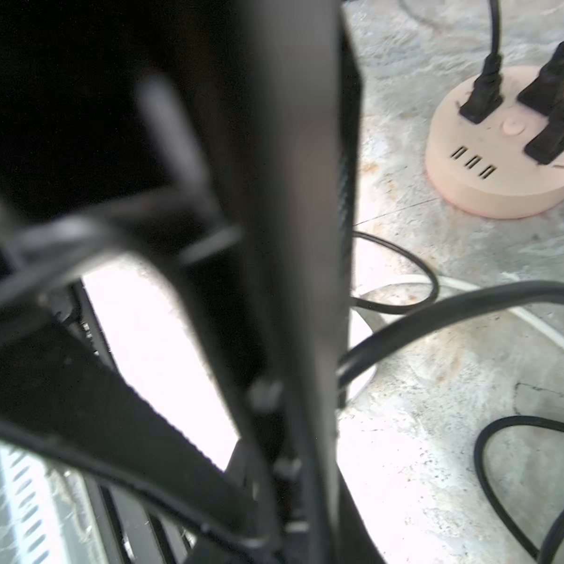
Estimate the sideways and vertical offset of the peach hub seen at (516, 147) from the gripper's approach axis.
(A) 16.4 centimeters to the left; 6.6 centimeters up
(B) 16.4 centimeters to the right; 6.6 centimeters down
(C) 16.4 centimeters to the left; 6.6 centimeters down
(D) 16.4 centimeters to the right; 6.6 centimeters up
D
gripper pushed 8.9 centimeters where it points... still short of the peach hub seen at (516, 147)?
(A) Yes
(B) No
A
